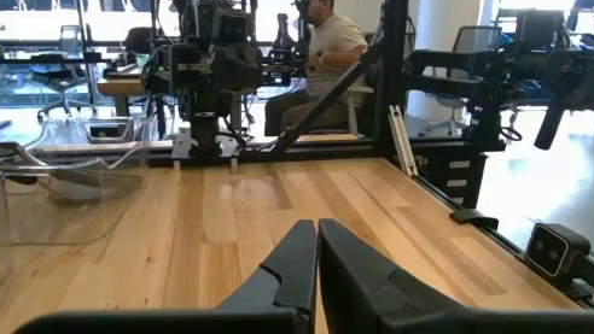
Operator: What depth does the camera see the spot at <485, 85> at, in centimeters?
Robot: Roughly 81.3 cm
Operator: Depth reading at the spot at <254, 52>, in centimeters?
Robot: Roughly 56.5 cm
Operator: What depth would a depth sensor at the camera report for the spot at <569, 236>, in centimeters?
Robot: Roughly 40.5 cm
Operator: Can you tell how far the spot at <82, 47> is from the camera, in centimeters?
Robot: Roughly 372.0 cm
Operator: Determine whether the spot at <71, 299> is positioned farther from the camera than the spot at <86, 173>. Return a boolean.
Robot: False
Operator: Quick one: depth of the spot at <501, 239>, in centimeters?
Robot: Roughly 50.2 cm
